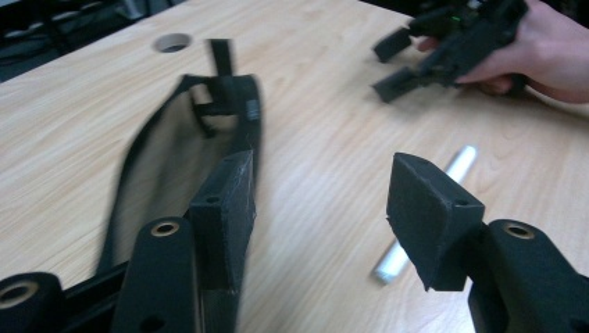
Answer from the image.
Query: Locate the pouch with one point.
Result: (172,158)
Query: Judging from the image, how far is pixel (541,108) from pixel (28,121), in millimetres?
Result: About 516 mm.
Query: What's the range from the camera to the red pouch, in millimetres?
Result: Red pouch not found.
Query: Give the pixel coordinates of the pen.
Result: (395,258)
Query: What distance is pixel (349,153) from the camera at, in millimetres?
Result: About 267 mm.
